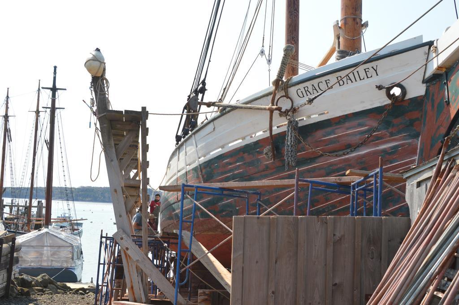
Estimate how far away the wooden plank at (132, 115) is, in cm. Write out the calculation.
Edge pixels: (123, 115), (141, 116)
Physical size ≈ 28.2 cm
Size in the image = √((141 − 123)² + (116 − 115)²) = 18 px
Focal length ≈ 520 px
Distance from the camera = focal length × physical size / size in the image = 520 × 28.2 / 18 = 814.7 cm
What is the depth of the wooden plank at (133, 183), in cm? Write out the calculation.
Edge pixels: (123, 182), (140, 183)
Physical size ≈ 29.0 cm
Size in the image = √((140 − 123)² + (183 − 182)²) = 17 px
Distance from the camera = focal length × physical size / size in the image = 520 × 29.0 / 17 = 887.1 cm
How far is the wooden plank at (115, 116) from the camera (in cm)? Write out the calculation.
Edge pixels: (106, 115), (123, 115)
Physical size ≈ 28.2 cm
Size in the image = 123 − 106 = 17 px
Distance from the camera = focal length × physical size / size in the image = 520 × 28.2 / 17 = 862.6 cm
